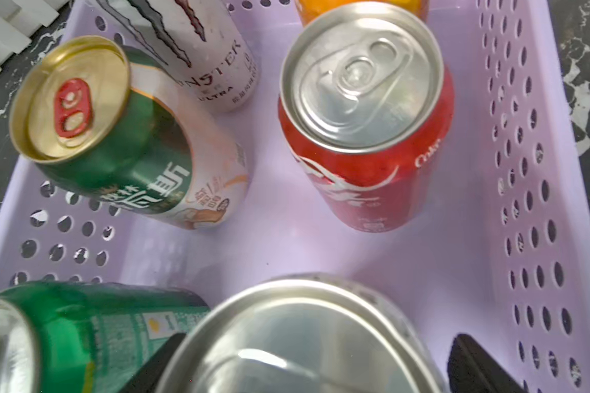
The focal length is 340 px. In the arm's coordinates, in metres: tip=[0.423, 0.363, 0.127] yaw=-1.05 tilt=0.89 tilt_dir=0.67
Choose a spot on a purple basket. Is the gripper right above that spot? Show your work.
Purple basket: at (531, 108)
Spot straight below the gripper: (323, 350)
Gap right in the picture ≈ 0.085 m
Gap up in the picture ≈ 0.087 m
Picture right, in the arm's axes = (cos(yaw), sin(yaw)) = (cos(-1.05), sin(-1.05)) = (0.498, -0.867)
Picture up, in the arm's axes = (-sin(yaw), cos(yaw)) = (0.867, 0.498)
Move = gap right × picture right + gap up × picture up = 0.085 × (0.498, -0.867) + 0.087 × (0.867, 0.498) = (0.118, -0.030) m
Goal = tip + move = (0.423, 0.363) + (0.118, -0.030) = (0.541, 0.333) m
Distance to move = √(0.118² + (-0.030)²) = 0.122 m
Lined up (within 0.02 m)? 0.122 ≥ 0.02, so no
